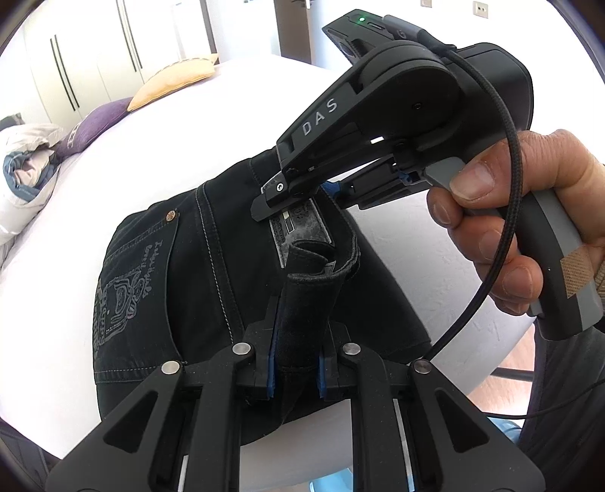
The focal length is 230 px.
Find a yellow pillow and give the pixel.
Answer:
(174, 79)

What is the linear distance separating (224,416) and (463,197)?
0.118 metres

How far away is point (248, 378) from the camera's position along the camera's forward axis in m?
0.067

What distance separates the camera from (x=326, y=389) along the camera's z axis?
0.064m

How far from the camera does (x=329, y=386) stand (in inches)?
2.55

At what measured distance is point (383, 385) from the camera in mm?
57

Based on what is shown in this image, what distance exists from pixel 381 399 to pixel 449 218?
88 millimetres

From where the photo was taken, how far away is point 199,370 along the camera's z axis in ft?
0.222

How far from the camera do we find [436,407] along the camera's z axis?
0.151 ft

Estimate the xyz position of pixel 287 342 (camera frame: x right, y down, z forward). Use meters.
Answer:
(-0.003, 0.032, 0.076)

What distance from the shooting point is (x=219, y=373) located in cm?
6.3

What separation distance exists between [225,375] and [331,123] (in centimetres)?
9.7

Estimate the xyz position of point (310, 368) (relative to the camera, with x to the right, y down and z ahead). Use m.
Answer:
(0.005, 0.045, 0.081)

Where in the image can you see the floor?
(514,363)

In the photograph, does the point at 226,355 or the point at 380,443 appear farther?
the point at 226,355

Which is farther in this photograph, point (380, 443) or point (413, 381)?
point (413, 381)

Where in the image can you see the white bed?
[75,189]

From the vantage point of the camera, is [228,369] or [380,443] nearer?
[380,443]

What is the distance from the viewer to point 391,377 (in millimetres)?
66
